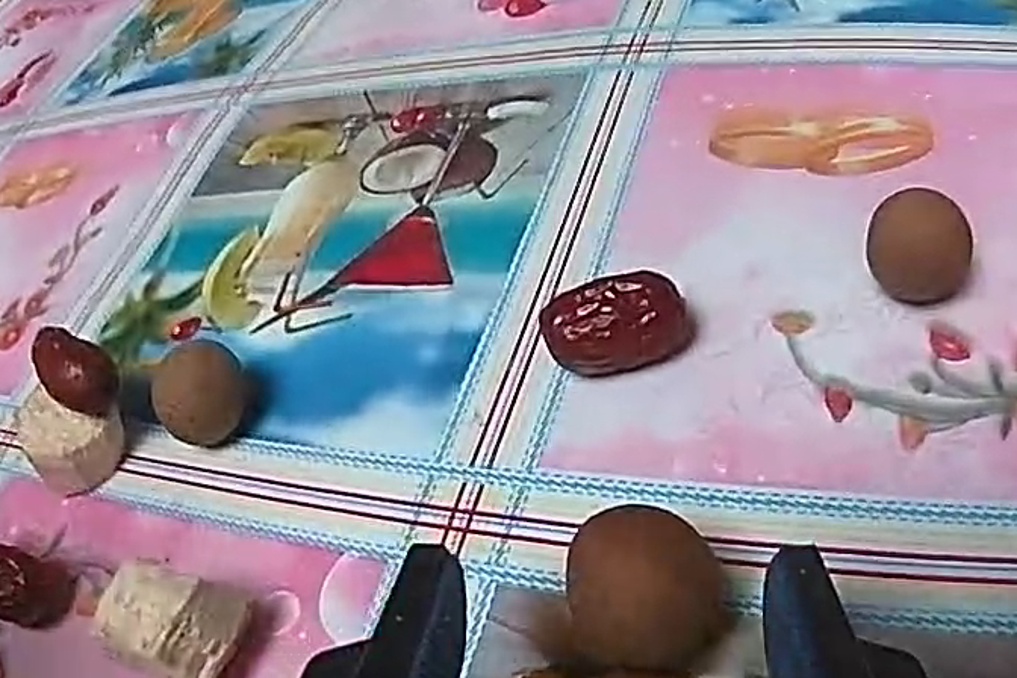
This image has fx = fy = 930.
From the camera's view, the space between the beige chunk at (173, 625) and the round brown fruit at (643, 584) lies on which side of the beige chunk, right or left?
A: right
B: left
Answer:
A
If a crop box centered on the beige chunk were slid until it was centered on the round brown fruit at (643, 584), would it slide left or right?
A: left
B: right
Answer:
B
